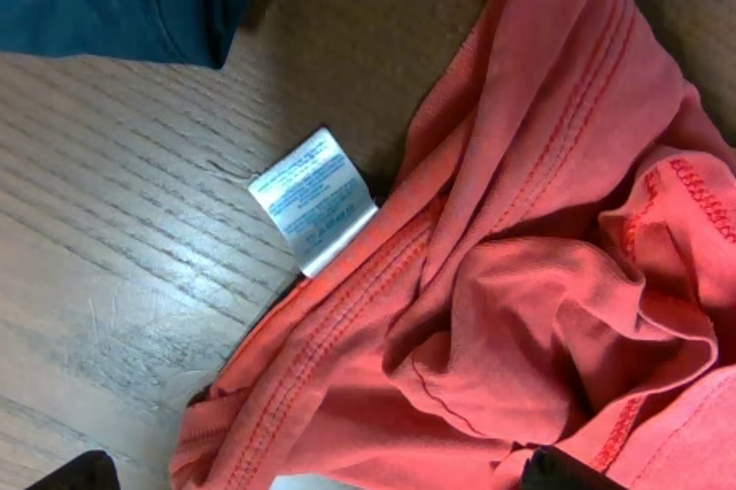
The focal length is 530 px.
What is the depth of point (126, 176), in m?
0.171
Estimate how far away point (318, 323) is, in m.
0.169
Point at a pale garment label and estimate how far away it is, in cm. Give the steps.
Location: (311, 194)
Edge pixels: (283, 158), (347, 244)
Size in the image = sqrt((347 - 283)^2 + (244 - 158)^2) = 107 px
Physical size: about 3.4 cm
Depth = focal length * physical size / size in the image = 530 * 3.4 / 107 = 16.8 cm
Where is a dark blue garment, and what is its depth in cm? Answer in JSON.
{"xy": [161, 31], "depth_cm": 12.3}
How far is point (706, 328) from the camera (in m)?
0.144
